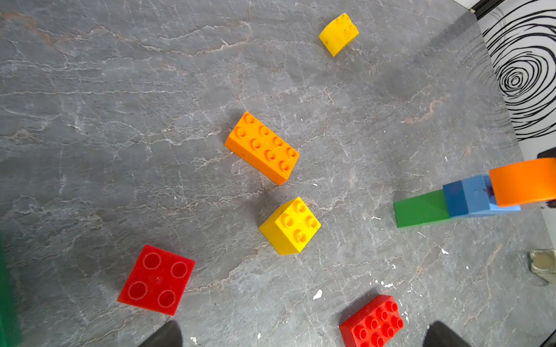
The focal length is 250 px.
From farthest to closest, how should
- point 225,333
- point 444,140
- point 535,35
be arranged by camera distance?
1. point 535,35
2. point 444,140
3. point 225,333

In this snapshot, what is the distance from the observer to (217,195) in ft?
0.73

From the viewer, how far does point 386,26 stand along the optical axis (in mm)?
423

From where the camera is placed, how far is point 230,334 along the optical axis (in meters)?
0.20

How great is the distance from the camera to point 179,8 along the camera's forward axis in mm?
261

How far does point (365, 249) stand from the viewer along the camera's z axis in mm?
274

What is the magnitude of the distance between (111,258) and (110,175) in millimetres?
55

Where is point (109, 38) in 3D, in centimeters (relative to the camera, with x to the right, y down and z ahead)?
(-13.4, -10.1, 22.6)

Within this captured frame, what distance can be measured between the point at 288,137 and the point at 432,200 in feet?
0.56

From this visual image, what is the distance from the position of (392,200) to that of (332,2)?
0.28 m

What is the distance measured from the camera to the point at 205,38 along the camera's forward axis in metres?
0.26

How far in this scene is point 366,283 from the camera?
0.859ft

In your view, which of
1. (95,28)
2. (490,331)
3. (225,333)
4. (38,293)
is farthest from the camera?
(490,331)

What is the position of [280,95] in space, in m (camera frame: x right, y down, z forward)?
(0.004, -0.080, 0.284)

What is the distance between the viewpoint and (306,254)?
0.795 ft

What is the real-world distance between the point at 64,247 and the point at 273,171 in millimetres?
152

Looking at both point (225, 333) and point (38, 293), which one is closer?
point (38, 293)

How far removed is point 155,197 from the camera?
204 mm

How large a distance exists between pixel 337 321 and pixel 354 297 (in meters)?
0.03

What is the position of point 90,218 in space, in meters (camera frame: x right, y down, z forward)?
(-0.126, 0.029, 0.185)

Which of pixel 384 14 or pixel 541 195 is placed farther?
pixel 384 14

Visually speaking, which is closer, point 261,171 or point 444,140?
point 261,171

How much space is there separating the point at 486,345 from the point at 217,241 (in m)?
0.40
